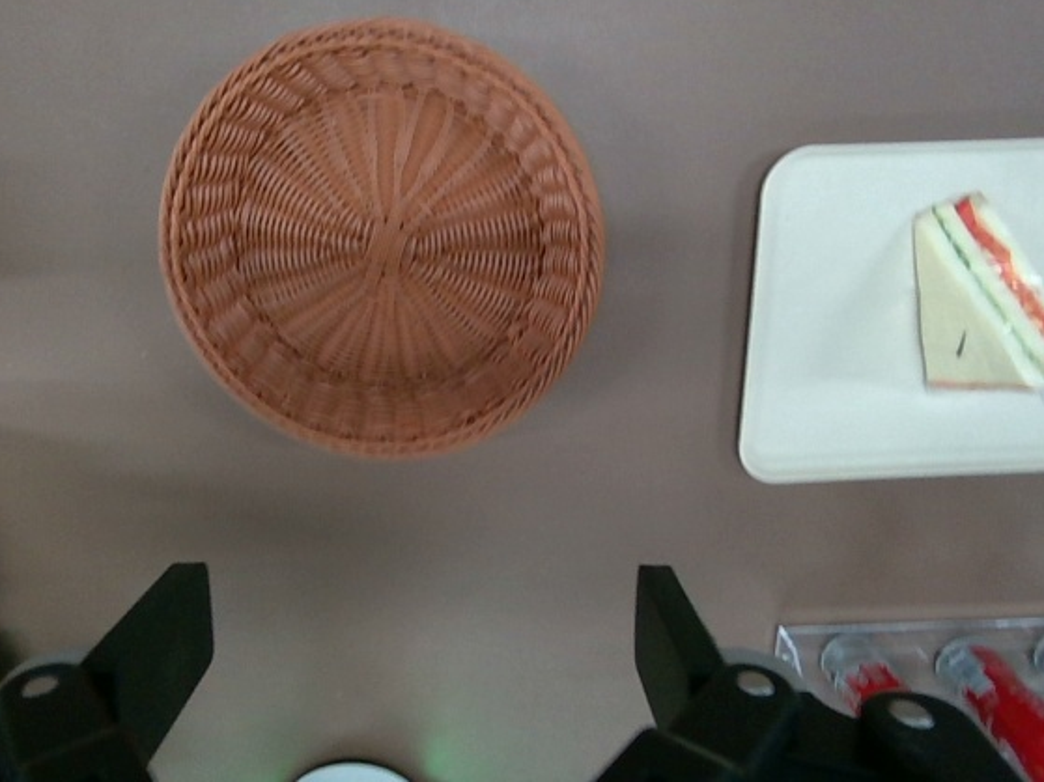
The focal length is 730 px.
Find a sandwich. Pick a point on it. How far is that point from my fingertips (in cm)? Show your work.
Where the fingertips would meet: at (429, 575), depth ~ 16.3 cm
Sandwich: at (987, 297), depth ~ 48.9 cm
Forward = object depth - fingertip depth = 48.9 - 16.3 = 32.6 cm
Right of the fingertips ~ 35.4 cm
Down from the fingertips ~ -8.4 cm
Distance = sqrt(forward**2 + right**2 + down**2) = sqrt(32.6**2 + 35.4**2 + (-8.4)**2) = 48.9 cm
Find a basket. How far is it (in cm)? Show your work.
Position in the image: (381, 234)
Opposite edges: (159, 238), (602, 238)
Size in pixels = 602 - 159 = 443 px
Actual size ~ 28.7 cm
Distance = focal length * actual size / size in pixels = 730 * 28.7 / 443 = 47.3 cm
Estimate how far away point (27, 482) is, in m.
0.585
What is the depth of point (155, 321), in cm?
54.4
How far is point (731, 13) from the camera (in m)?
0.484
